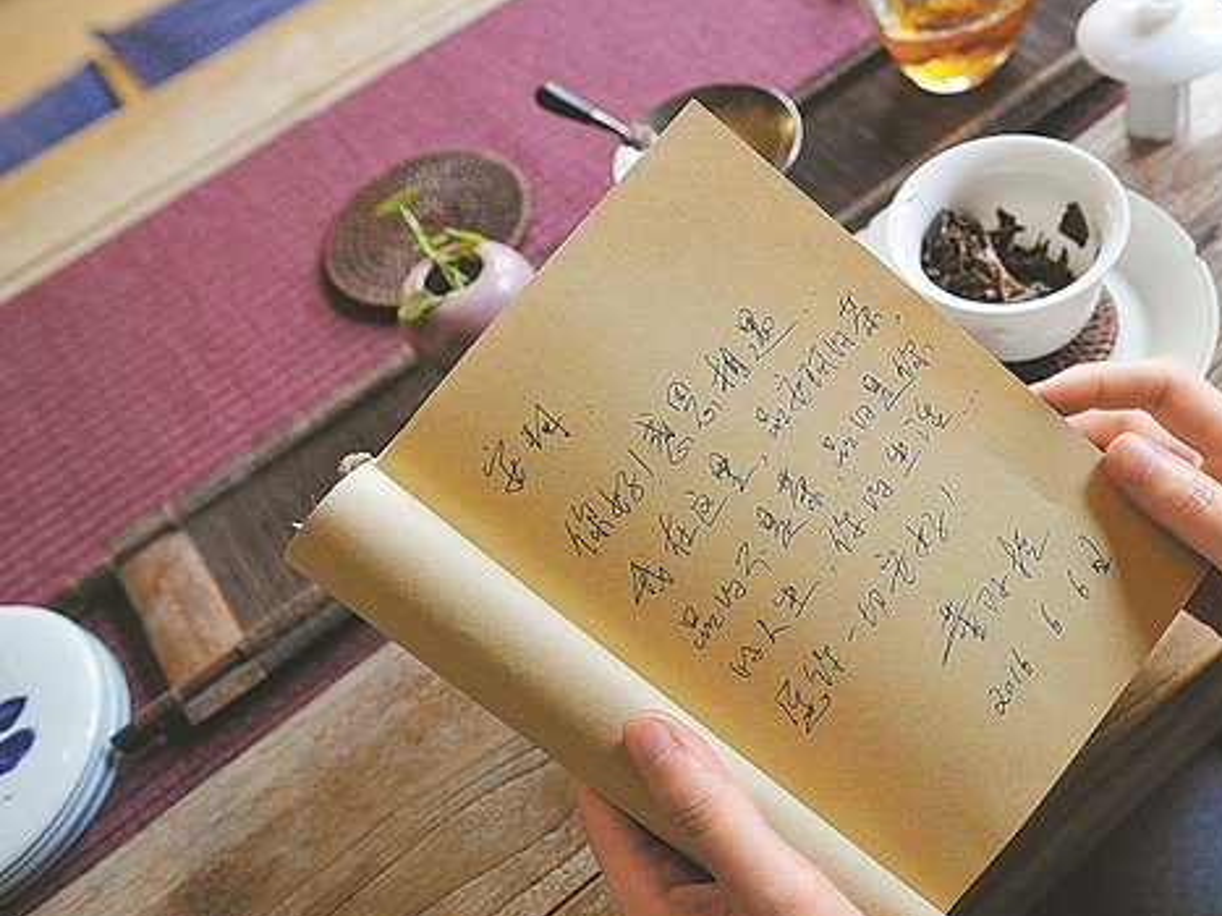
Operator: the white bowl at <1037, 210>, width
Robot: 8.2 centimetres
Operator: Based on this photo, what's the distance between the white ceramic lid at <1160, 30> and the white saucer at <1147, 289>?
Robot: 10.9 centimetres
Operator: hmm, the ceramic flower vase at <464, 304> or the white saucer at <1147, 289>, which one is actually larger
Robot: The white saucer
Operator: Please tell me the depth of the green leaf sprig at <435, 249> as seen from the camera.
Robot: 83.2 centimetres
